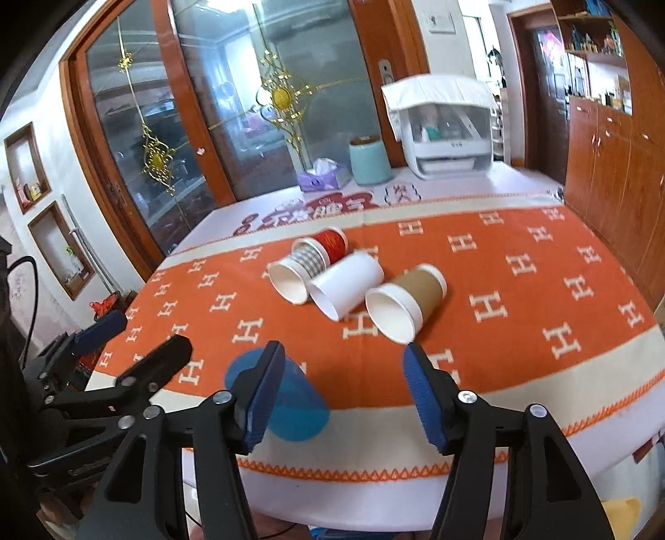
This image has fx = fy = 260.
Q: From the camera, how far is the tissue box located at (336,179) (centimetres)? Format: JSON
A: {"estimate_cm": 69.7}
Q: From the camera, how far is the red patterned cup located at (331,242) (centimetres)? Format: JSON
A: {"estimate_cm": 40.0}
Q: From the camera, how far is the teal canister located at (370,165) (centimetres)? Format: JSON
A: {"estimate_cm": 64.1}
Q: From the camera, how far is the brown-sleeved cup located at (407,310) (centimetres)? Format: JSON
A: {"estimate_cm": 25.1}
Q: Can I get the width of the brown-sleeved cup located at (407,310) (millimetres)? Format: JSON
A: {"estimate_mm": 61}
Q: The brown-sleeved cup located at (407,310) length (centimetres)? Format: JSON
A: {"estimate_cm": 10.0}
